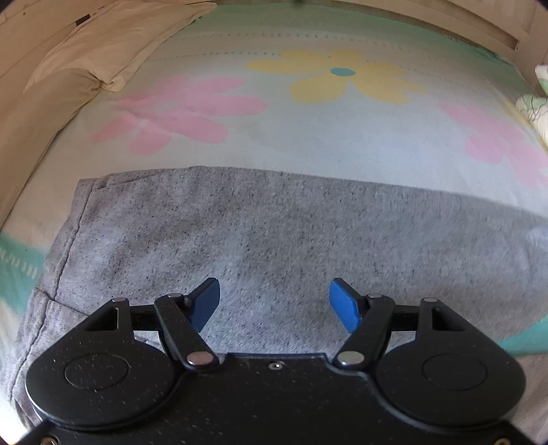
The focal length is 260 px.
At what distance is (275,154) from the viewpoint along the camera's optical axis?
29.0 centimetres

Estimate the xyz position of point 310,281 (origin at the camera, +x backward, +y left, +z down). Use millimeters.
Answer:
(-202, -27, 43)

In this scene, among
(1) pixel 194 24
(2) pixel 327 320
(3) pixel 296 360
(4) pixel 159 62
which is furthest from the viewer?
(1) pixel 194 24

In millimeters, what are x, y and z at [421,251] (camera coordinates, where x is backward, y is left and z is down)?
(-217, -137, 23)

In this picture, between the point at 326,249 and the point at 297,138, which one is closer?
the point at 326,249

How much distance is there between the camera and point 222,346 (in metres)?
0.17

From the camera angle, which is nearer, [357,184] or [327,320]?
[327,320]

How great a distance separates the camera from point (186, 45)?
1.653 feet

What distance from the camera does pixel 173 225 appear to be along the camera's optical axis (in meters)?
0.22

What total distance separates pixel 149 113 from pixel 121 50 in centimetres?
30.7

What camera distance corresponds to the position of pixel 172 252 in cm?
20.7

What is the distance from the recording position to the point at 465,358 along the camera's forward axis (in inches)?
1.99

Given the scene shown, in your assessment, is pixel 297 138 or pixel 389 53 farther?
pixel 389 53

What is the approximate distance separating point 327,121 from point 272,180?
143mm

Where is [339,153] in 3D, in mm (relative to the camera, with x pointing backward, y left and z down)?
(-294, -75, -88)

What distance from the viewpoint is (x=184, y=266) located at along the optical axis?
0.20 meters

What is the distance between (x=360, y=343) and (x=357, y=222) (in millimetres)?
180

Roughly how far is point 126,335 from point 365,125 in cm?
35.7

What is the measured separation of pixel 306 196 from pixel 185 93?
0.29 m

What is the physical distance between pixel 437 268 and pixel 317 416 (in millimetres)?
220

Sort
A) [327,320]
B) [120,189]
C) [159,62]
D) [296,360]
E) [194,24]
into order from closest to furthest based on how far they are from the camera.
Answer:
[296,360], [327,320], [120,189], [159,62], [194,24]

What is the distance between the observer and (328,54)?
45.3 centimetres

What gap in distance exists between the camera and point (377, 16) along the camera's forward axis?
655mm
